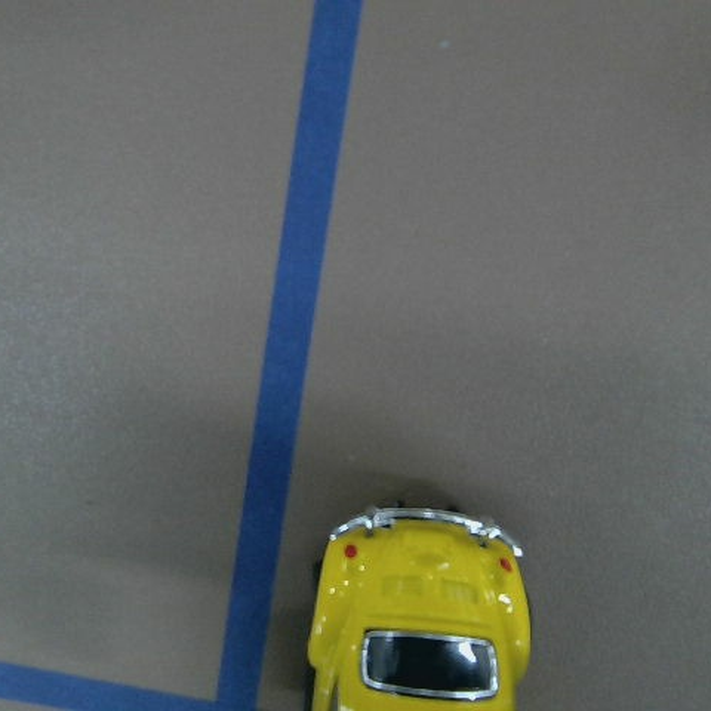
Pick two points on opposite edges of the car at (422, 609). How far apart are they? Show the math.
Physical span ≈ 4.4 cm
Edge pixels: (314, 609), (528, 609)
Apparent span = 528 − 314 = 214 px
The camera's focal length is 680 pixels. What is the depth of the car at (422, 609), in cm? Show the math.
Distance = focal length × physical span ÷ apparent span = 680 × 4.4 ÷ 214 = 14.0 cm
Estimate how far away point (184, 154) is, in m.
0.152
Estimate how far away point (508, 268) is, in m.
0.152
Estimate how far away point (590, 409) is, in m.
0.156
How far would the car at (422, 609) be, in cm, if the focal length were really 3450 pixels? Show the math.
Distance = focal length × physical span ÷ apparent span = 3450 × 4.4 ÷ 214 = 70.9 cm
